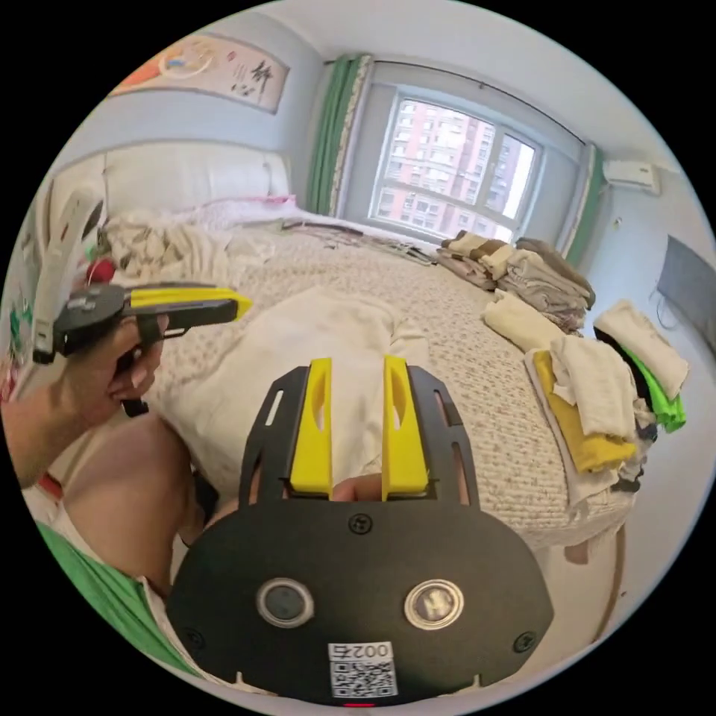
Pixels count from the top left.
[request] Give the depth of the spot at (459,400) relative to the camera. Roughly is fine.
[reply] 299 mm
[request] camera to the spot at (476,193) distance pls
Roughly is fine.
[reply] 1799 mm
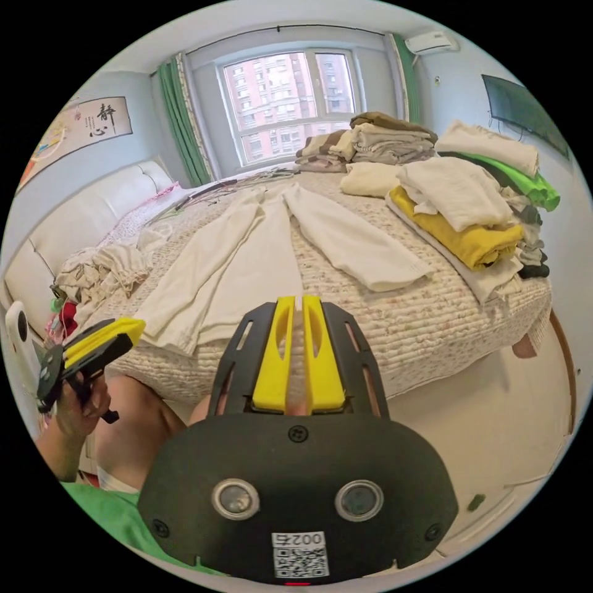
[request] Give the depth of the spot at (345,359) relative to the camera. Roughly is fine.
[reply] 75 mm
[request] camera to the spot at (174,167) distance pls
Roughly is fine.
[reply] 1553 mm
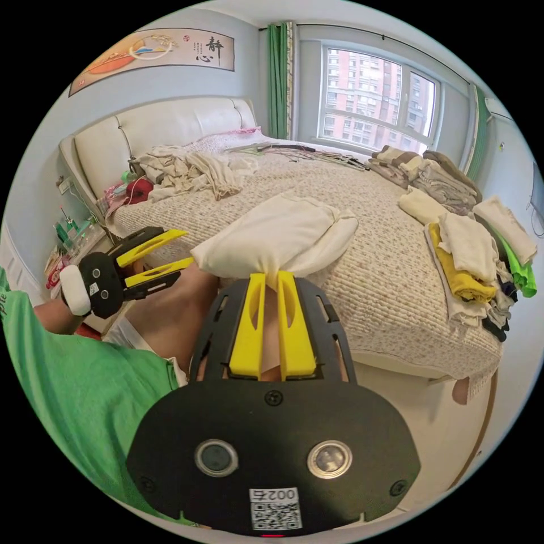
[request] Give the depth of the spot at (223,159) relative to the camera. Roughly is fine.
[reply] 650 mm
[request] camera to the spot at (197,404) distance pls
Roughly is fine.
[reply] 41 mm
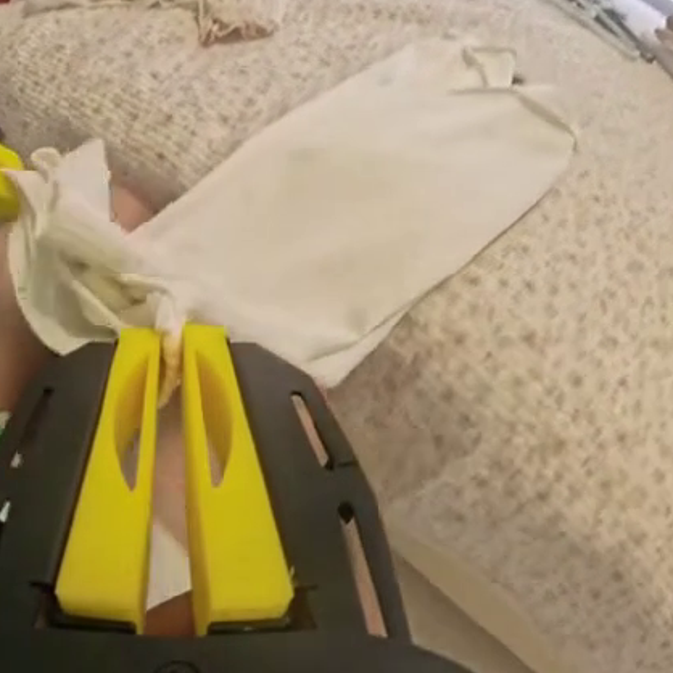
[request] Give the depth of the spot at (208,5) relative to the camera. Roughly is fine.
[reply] 492 mm
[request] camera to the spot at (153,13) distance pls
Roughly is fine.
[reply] 492 mm
